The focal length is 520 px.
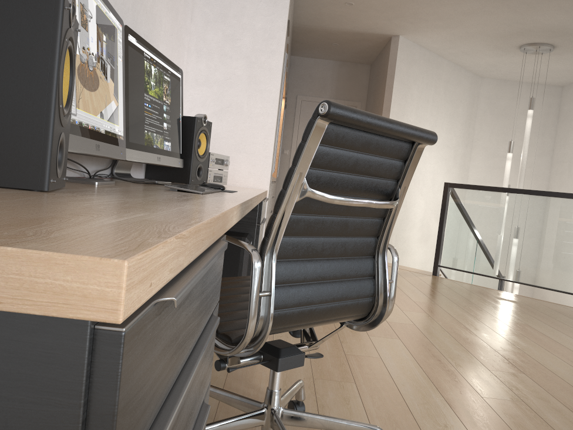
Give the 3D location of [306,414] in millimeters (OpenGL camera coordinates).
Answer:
(56, -569, -1487)

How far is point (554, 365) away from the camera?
280 cm

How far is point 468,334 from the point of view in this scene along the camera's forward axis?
3.25m

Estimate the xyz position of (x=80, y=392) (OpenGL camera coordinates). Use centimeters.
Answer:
(-13, -12, -34)

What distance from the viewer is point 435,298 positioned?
432 cm

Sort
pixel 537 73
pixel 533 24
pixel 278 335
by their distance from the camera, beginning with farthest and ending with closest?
pixel 537 73 > pixel 533 24 > pixel 278 335

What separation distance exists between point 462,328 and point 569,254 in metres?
1.96

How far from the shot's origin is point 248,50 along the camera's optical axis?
328cm

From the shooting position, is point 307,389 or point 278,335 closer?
point 307,389

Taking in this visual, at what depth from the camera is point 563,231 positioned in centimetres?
474

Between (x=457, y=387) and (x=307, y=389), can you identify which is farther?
(x=457, y=387)

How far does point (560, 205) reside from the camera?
4.76m

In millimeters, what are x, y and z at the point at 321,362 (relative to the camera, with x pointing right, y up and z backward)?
(162, -685, -2417)

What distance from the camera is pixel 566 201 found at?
4.72 m

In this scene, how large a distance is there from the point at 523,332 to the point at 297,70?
5.43m

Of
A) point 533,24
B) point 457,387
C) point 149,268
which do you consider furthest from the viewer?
point 533,24

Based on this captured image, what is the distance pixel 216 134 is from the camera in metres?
3.31

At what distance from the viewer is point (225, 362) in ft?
4.45

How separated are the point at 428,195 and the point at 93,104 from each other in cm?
627

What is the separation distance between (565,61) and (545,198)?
268cm

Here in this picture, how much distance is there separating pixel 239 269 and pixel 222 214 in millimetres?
1672

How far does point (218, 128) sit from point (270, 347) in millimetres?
2109

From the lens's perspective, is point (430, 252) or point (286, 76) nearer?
point (286, 76)
